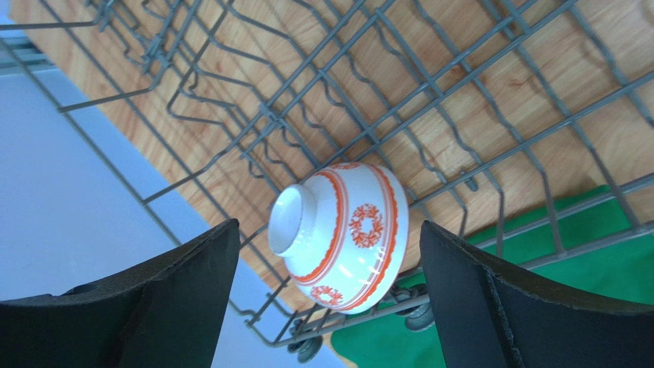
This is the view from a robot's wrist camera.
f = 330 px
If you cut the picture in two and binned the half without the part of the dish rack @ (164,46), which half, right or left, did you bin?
right
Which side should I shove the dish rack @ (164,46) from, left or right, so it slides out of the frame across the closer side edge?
right
